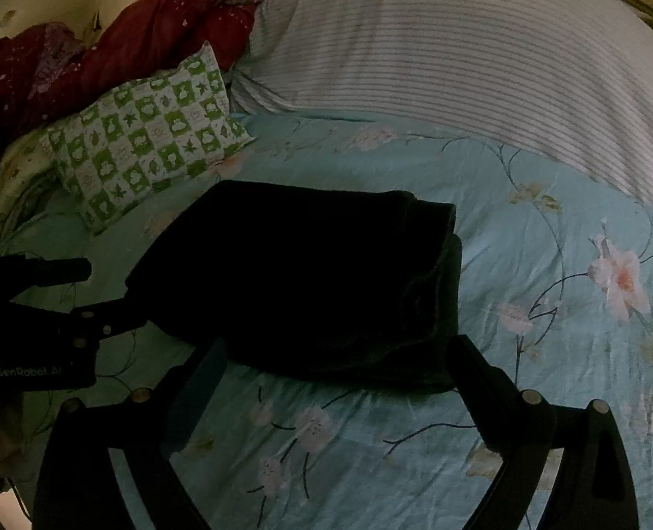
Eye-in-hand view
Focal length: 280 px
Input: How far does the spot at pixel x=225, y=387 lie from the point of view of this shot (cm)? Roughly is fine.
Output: 18 centimetres
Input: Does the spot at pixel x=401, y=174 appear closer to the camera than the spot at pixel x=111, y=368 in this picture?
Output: no
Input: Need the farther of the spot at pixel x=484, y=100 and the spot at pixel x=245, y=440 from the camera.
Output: the spot at pixel x=484, y=100
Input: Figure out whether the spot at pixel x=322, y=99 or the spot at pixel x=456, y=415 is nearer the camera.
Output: the spot at pixel x=456, y=415
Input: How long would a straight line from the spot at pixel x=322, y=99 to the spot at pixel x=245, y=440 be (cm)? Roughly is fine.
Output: 48 centimetres
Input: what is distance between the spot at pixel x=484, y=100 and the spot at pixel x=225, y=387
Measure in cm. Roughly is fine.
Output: 44 centimetres
